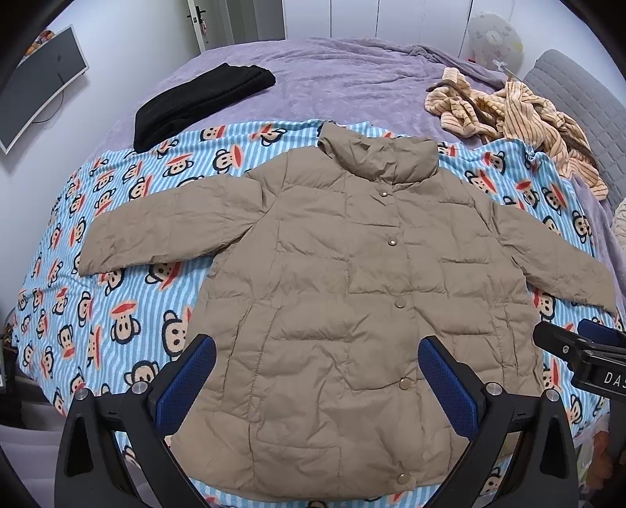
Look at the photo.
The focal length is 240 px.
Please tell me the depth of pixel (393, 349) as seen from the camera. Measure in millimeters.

257 mm

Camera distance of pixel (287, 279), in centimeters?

31.3 cm

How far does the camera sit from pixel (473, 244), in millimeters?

344 mm

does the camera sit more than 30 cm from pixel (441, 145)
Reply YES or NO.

YES

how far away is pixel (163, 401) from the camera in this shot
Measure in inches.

2.5 in

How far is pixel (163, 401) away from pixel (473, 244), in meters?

0.435 m

